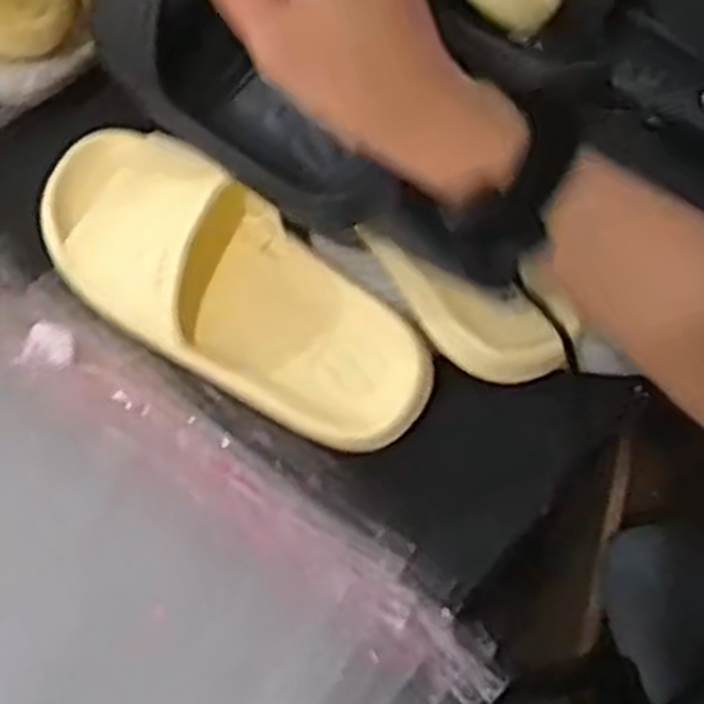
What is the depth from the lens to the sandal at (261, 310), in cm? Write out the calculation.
Opposite edges: (56, 164), (409, 429)
True span across the view ≈ 25.1 cm
Span in the image = √((409 - 56)² + (429 - 164)²) = 441 px
Focal length ≈ 990 px
Distance from the camera = focal length × true span / span in the image = 990 × 25.1 / 441 = 56.3 cm
